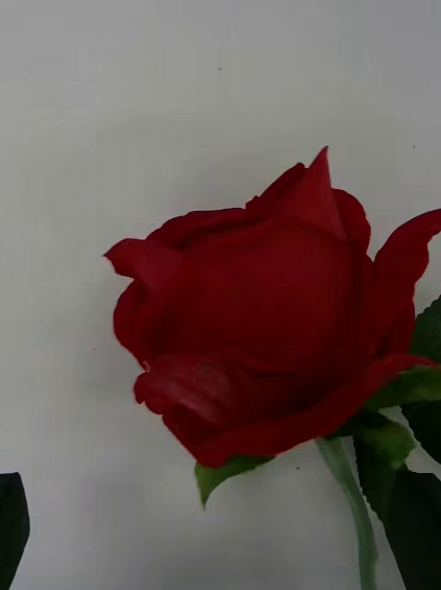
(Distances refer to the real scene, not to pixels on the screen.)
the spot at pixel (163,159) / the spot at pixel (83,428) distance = 10 cm
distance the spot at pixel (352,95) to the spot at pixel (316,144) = 2 cm
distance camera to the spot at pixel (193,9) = 14 cm
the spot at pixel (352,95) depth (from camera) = 14 cm
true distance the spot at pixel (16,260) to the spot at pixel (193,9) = 11 cm
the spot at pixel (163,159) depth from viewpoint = 14 cm
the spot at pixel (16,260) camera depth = 14 cm
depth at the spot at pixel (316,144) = 14 cm
